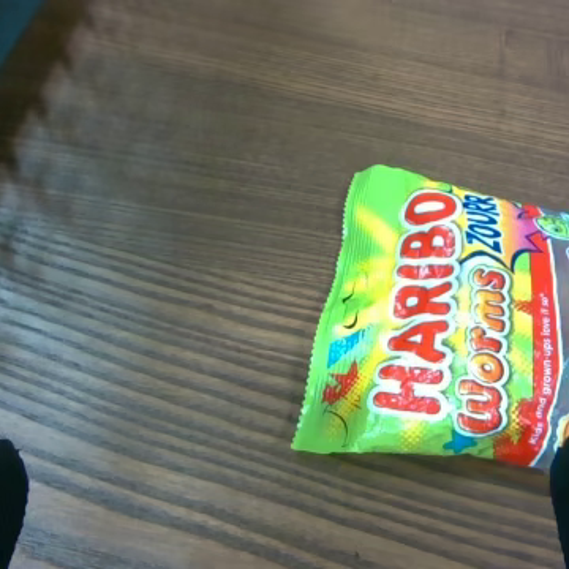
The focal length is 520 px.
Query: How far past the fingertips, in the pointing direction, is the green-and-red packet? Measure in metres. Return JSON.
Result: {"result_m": 0.088}
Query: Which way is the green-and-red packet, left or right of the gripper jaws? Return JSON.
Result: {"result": "right"}
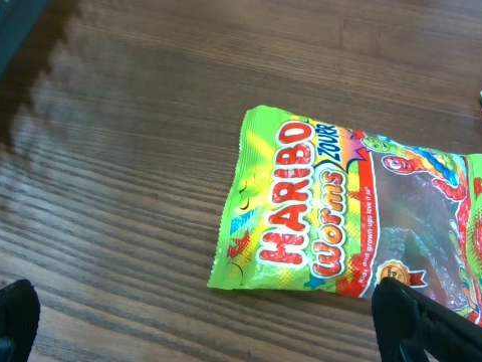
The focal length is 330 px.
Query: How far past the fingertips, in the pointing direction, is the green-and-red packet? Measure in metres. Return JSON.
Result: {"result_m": 0.089}
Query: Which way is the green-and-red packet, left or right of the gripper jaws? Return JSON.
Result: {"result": "right"}
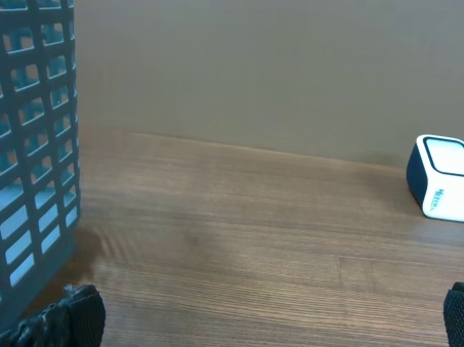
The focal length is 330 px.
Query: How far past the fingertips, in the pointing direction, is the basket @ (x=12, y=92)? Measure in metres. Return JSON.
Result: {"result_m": 0.139}
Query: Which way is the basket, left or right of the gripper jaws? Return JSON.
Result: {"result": "left"}
